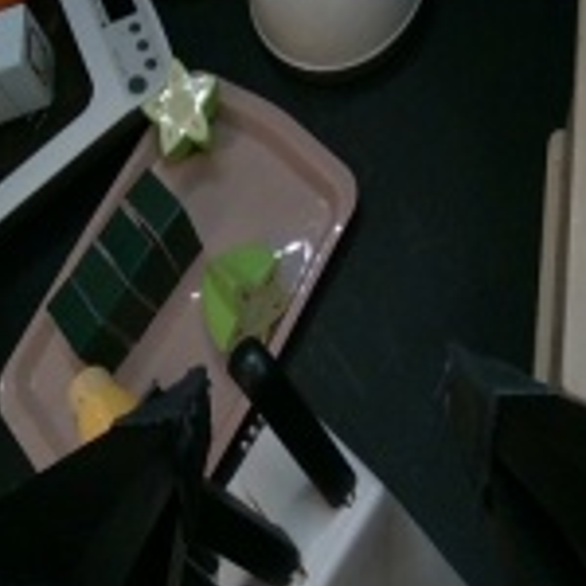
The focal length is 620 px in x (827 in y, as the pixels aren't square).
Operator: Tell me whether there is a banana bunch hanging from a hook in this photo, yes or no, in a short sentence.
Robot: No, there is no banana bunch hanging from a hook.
Operator: Let me know the depth of the spot at (439, 193). In centimeters, please. No need to be exact. Leave out the unit.
Robot: 37
Operator: Along the viewing direction, how far away is the tray at (314, 212) (centimeters)? No need to be exact. Leave out the unit.
Robot: 38
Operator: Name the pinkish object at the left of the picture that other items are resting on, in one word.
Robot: Tray
Operator: How far off is the spot at (83, 291) from the spot at (21, 56) (centimeters)? No need to be exact. Leave out the unit.
Robot: 13
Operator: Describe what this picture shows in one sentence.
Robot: Dark gripper fingers reach over a dark surface where a pinkish tray holds a star-shaped green piece, a dark green segmented block, a bright green piece and a yellow item, with black-handled objects in a white container nearby.
Operator: Quick one: depth of the spot at (486, 193) (centimeters)? No need to be exact. Leave out the unit.
Robot: 36
